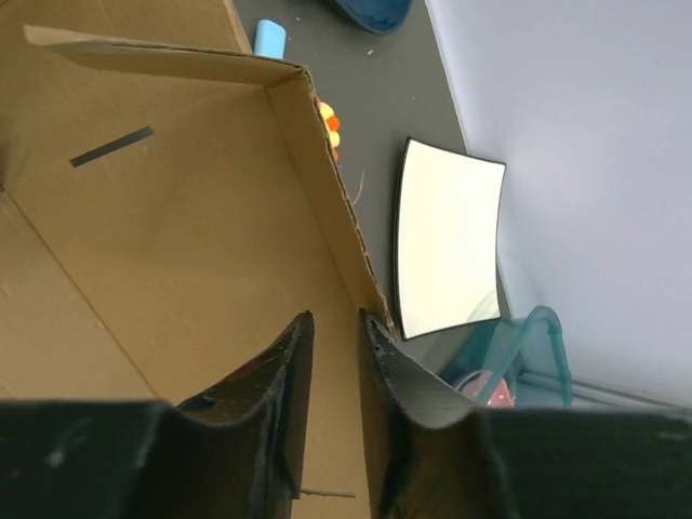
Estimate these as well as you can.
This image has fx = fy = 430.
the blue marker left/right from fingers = Left: 0.053 meters
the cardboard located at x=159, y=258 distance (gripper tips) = 0.121 meters
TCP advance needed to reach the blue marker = 0.258 meters
